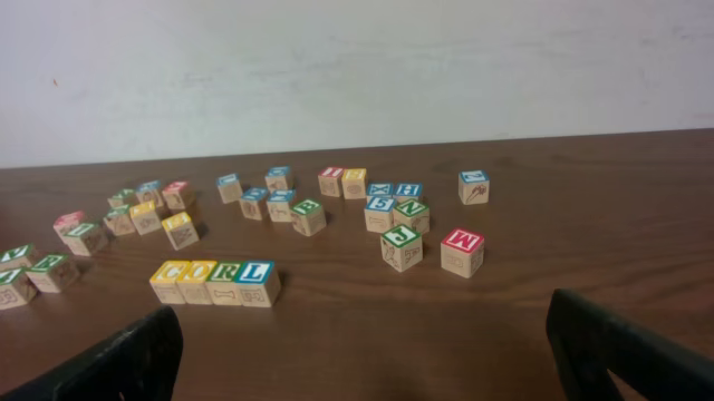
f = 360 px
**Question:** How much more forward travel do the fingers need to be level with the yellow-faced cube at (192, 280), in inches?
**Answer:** Roughly 8.0 in.

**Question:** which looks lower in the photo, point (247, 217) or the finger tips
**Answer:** In the photo, the finger tips appear lower than point (247, 217).

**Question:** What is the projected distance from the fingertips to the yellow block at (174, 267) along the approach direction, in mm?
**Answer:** Around 225 mm to go.

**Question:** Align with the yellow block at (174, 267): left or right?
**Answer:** I'd say left.

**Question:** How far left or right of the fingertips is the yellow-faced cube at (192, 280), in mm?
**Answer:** Best guess: 152 mm to the left.

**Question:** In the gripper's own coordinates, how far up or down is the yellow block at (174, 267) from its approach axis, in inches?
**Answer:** You'd move 5.5 in down.

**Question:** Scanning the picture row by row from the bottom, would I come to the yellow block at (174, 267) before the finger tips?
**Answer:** No.

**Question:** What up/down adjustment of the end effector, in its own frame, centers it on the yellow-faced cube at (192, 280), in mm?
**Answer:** Move 139 mm down.

